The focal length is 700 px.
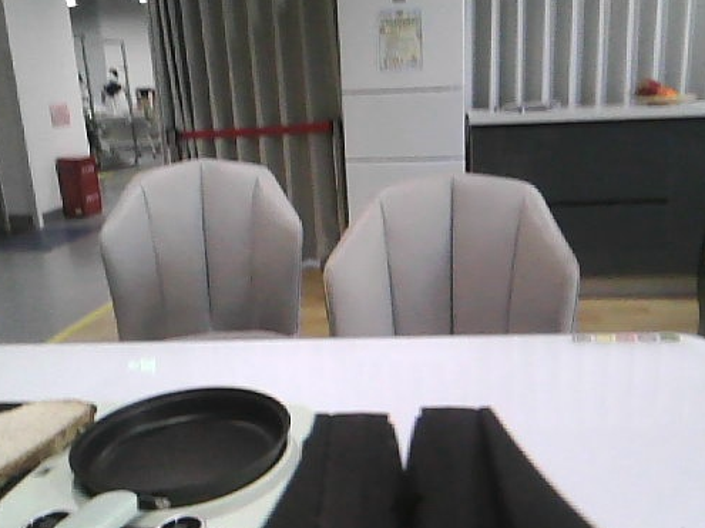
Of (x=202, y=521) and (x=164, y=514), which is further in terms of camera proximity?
(x=164, y=514)

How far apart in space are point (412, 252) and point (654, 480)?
0.846 meters

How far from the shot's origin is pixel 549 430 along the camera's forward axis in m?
0.685

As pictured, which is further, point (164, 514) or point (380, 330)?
point (380, 330)

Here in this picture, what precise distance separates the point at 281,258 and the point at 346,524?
5.620 ft

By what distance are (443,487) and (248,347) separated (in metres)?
0.870

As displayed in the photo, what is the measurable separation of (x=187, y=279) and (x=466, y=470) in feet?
5.970

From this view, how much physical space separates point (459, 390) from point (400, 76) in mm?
2657

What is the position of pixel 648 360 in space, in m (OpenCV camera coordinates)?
(0.357, 0.117, 0.831)

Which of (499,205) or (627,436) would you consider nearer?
(627,436)

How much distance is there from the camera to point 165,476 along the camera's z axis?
0.534m

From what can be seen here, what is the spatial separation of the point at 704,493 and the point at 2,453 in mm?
560

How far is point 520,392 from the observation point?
769 millimetres

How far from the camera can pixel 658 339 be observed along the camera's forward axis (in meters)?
0.893

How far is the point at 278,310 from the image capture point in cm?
183.4

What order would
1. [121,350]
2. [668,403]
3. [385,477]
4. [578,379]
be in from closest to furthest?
[385,477]
[668,403]
[578,379]
[121,350]

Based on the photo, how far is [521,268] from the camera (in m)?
1.317

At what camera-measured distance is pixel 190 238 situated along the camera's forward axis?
186.1cm

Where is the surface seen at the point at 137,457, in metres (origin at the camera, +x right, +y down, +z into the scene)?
(-0.169, 0.153, 0.565)

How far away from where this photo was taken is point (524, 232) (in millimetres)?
1319

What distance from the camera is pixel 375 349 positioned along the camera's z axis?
3.008 feet

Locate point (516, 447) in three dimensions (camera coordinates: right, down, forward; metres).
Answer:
(0.024, 0.026, 0.100)

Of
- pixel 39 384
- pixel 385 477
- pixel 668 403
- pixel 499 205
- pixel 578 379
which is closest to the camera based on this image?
pixel 385 477
